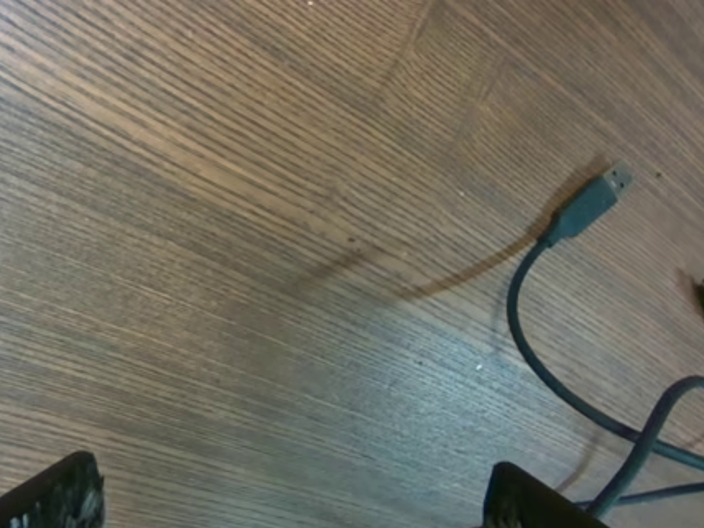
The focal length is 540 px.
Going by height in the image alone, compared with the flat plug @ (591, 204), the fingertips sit lower.
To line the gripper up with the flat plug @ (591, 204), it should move 12.7 centimetres to the right and 0.7 centimetres up.
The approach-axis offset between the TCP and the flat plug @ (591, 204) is 15.5 centimetres.
